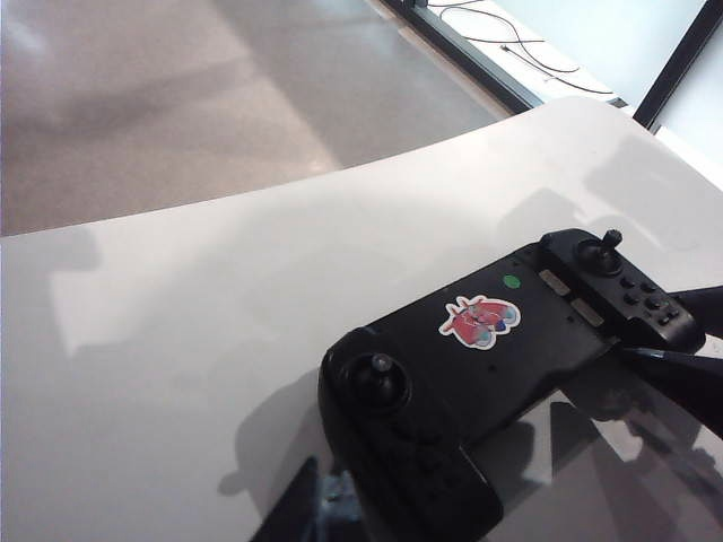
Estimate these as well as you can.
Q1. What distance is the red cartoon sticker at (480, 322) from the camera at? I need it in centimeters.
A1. 28.4 cm

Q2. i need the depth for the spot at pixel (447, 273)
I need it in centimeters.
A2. 34.0 cm

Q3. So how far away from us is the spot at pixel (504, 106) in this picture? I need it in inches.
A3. 70.5 in

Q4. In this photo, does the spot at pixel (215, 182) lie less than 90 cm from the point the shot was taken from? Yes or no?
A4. No

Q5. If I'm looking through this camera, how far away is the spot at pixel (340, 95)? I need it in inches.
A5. 65.6 in

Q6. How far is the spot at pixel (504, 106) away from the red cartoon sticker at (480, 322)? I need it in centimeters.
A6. 167.2 cm

